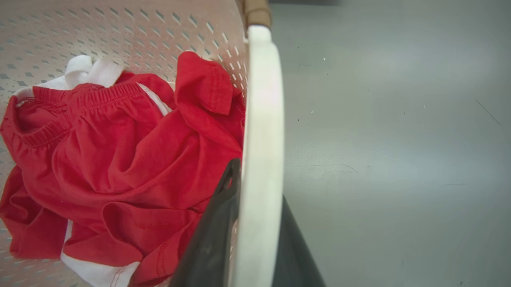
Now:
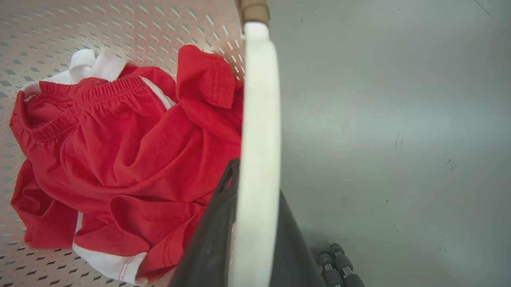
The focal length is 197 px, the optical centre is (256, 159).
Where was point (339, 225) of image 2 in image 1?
out of view
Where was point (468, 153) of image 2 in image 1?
out of view
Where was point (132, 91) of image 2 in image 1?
moved
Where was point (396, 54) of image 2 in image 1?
[405, 253]
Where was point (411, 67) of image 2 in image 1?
[430, 275]
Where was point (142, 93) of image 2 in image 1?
moved
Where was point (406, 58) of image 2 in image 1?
[422, 261]
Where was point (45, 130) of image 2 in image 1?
moved
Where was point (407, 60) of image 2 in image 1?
[423, 264]
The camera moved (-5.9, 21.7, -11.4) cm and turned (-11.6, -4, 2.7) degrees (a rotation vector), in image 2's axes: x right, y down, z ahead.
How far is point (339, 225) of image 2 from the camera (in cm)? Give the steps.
In image 1: out of view, so can't triangulate
Depth ≈ 33.2 cm
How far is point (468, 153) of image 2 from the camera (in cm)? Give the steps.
In image 1: out of view, so can't triangulate
Depth ≈ 29.8 cm
